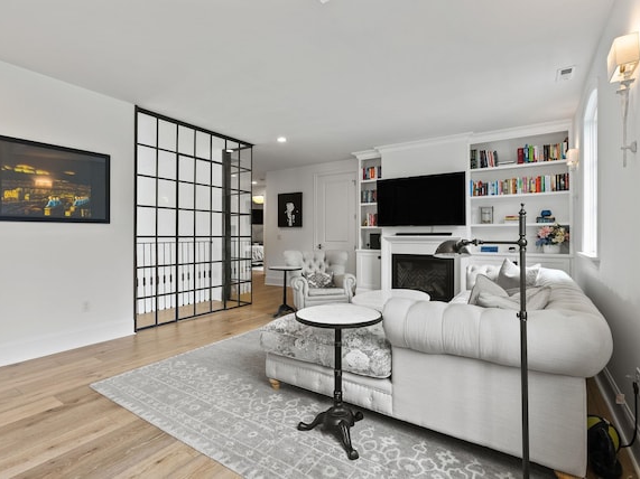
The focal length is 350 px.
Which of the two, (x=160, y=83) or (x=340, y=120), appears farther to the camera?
(x=340, y=120)

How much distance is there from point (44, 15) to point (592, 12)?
12.1 feet

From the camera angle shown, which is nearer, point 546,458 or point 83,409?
point 546,458

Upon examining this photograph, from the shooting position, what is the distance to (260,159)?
682 centimetres

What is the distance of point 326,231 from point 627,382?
555 cm

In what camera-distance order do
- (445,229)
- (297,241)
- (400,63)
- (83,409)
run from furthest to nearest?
1. (297,241)
2. (445,229)
3. (400,63)
4. (83,409)

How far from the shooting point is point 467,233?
534cm

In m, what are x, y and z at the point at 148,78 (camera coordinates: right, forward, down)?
(-1.62, 3.31, -1.52)

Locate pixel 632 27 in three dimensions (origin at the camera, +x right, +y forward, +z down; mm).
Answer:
(1663, 1929, -1131)

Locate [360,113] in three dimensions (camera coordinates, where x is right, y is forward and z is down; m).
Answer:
(0.49, 4.31, -1.53)

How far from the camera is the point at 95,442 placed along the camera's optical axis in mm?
1895

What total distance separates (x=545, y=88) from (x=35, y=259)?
524 centimetres

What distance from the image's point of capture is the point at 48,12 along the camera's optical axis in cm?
233

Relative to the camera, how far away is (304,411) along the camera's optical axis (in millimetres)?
2219

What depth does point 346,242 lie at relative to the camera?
22.9 ft

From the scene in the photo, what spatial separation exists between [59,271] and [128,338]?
3.22 feet

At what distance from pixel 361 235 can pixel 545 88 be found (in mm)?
3578

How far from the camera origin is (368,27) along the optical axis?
2.53m

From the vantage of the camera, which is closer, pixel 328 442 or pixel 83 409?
pixel 328 442

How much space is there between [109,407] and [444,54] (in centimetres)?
360

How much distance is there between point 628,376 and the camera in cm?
194

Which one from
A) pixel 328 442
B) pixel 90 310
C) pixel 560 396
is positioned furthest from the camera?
pixel 90 310

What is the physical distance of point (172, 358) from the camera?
10.4 feet
